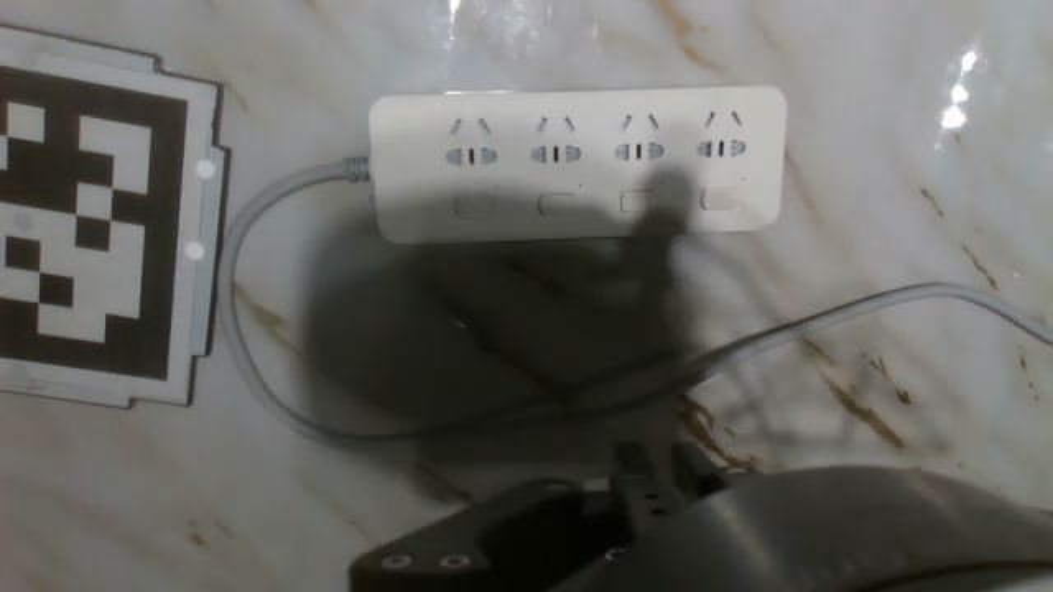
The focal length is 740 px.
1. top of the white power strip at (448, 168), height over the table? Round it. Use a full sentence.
The top of the white power strip at (448, 168) is 0.03 m above the table.
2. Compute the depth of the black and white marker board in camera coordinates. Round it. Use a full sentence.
From the viewpoint of this photo, the black and white marker board is 0.38 m away.
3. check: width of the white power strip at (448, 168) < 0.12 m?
yes
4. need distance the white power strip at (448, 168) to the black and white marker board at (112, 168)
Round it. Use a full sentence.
From the white power strip at (448, 168) to the black and white marker board at (112, 168) it is 0.17 m.
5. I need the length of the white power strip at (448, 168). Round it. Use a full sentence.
In real life, the white power strip at (448, 168) is about 0.21 m long.
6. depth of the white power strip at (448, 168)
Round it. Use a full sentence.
From where the picture was taken, the white power strip at (448, 168) is about 0.37 m away.
